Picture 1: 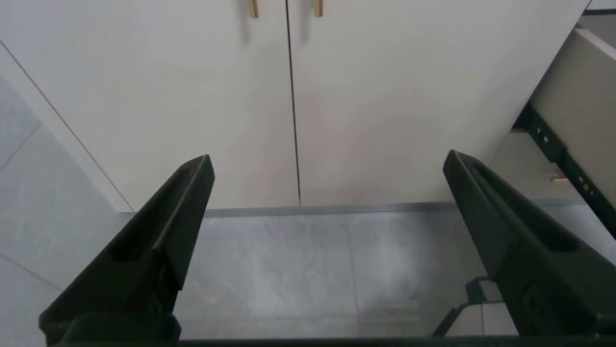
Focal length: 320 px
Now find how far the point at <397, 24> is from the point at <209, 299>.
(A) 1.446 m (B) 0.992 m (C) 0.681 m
(C) 0.681 m
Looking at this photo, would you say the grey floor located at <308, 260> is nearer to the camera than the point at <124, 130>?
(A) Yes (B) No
(B) No
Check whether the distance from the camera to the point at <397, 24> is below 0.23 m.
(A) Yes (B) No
(B) No
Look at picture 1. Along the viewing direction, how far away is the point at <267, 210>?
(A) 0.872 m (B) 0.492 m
(A) 0.872 m
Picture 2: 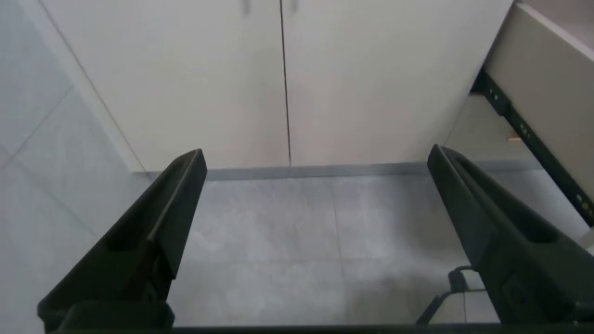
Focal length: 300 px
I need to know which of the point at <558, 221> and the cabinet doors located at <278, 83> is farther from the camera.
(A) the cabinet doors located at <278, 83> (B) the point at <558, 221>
(B) the point at <558, 221>
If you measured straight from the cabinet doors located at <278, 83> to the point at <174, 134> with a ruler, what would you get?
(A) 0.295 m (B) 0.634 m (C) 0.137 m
(A) 0.295 m
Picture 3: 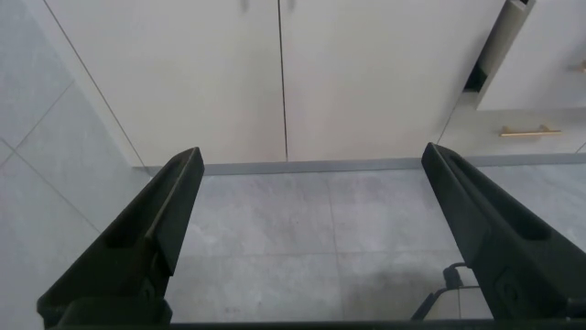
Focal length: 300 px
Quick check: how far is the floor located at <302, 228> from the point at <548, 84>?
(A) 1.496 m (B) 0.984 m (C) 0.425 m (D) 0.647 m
(D) 0.647 m
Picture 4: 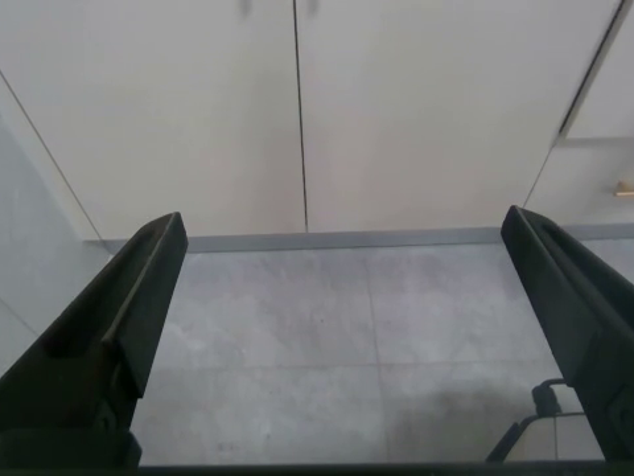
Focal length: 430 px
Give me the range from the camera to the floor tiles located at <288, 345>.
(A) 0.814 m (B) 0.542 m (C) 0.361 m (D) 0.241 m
(A) 0.814 m
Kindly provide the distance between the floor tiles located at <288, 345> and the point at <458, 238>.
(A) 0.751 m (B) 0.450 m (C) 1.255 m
(B) 0.450 m
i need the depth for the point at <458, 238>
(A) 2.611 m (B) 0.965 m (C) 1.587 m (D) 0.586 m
(B) 0.965 m
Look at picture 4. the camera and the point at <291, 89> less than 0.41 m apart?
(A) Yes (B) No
(B) No
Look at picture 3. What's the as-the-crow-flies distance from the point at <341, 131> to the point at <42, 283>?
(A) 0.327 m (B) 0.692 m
(B) 0.692 m
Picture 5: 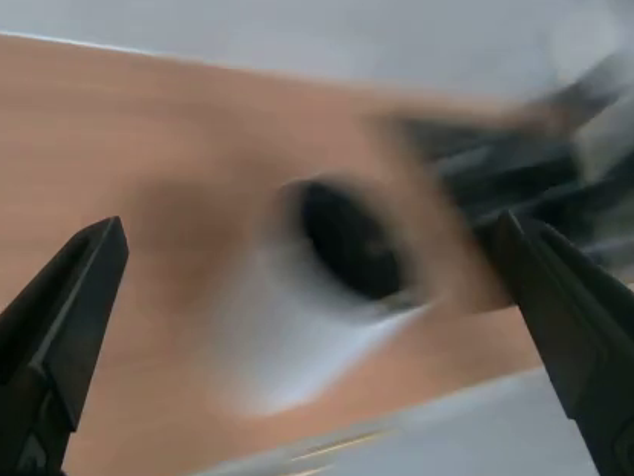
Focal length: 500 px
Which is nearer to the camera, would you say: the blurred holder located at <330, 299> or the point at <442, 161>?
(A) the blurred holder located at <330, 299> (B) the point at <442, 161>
(A) the blurred holder located at <330, 299>
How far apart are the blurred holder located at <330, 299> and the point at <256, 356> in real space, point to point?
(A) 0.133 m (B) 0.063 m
(A) 0.133 m
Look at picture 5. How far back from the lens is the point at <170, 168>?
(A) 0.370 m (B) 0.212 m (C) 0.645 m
(C) 0.645 m
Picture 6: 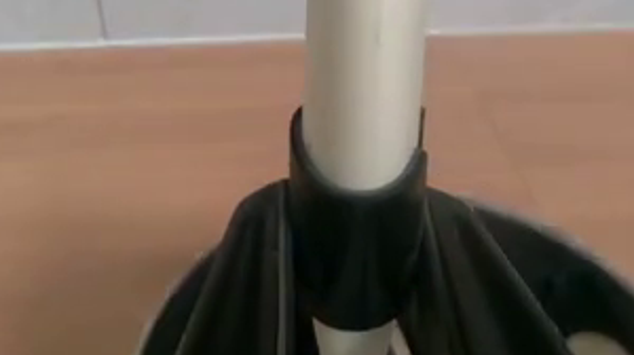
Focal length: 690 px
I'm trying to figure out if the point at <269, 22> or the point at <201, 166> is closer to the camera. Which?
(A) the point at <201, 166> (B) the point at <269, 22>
(A) the point at <201, 166>
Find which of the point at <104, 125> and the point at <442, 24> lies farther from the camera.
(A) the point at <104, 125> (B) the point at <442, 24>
(B) the point at <442, 24>
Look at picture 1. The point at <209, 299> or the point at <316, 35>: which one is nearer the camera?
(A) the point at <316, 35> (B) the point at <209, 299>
(A) the point at <316, 35>
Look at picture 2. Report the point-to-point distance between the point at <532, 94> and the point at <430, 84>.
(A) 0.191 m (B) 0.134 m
(A) 0.191 m
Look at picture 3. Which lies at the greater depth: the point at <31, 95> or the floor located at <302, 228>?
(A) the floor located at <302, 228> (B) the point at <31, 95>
(A) the floor located at <302, 228>
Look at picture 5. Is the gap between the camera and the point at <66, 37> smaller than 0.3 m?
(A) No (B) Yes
(A) No
